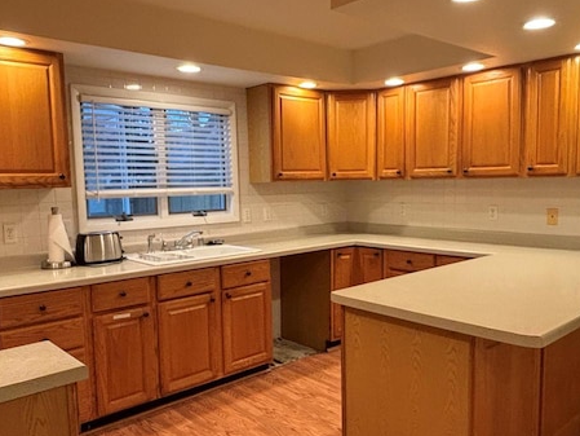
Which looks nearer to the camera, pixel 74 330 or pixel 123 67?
pixel 74 330

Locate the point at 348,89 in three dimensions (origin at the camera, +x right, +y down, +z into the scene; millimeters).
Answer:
(480, -1053, 4294)

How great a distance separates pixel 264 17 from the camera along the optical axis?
10.3ft

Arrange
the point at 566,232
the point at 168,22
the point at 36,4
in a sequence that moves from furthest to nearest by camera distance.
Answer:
the point at 566,232
the point at 168,22
the point at 36,4

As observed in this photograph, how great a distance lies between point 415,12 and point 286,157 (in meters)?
1.99

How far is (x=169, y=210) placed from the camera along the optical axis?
380 centimetres

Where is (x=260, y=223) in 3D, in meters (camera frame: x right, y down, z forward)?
(-0.25, 0.04, 4.28)

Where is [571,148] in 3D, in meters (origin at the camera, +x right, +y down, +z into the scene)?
(1.74, -0.43, 3.22)

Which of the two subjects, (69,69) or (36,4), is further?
(69,69)

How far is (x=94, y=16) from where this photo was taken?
2.71m

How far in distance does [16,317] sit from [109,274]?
495mm

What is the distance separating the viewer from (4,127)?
2.68m

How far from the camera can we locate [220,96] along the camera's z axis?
400 centimetres

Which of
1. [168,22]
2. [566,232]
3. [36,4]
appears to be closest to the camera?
[36,4]

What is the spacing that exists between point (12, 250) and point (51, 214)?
300 millimetres

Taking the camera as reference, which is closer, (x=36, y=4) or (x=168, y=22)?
(x=36, y=4)

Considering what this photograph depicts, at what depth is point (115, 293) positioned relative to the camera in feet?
9.36

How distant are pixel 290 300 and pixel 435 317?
2.62 metres

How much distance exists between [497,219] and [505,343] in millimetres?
2250

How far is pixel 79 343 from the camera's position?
2.74m

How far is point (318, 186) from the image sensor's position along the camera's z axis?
470 centimetres

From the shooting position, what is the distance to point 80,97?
10.8 feet

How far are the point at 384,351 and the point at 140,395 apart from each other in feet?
5.34
